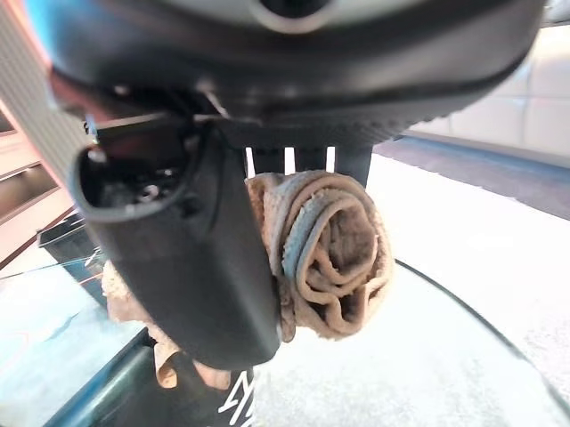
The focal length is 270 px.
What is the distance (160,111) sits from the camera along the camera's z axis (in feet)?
0.198

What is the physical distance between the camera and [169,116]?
61 millimetres

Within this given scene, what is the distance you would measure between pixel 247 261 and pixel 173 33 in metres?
0.055

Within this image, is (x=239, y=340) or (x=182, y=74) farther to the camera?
(x=239, y=340)

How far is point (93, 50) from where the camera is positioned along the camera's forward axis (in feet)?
0.153

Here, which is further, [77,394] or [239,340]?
[77,394]

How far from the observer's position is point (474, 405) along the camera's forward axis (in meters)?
0.379

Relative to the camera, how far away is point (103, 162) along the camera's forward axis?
0.065 m

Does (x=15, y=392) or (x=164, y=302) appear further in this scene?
(x=15, y=392)

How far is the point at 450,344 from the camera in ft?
1.509

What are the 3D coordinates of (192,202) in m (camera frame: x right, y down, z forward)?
(-0.022, -0.005, 0.063)

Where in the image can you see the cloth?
[334,259]

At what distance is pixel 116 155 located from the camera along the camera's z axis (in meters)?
0.064

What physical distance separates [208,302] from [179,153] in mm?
42

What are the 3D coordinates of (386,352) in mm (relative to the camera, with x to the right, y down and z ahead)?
(180, 235, 488)

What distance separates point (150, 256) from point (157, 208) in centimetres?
1.3

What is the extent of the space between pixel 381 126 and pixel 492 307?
57.3 centimetres

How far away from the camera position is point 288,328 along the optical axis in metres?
0.091
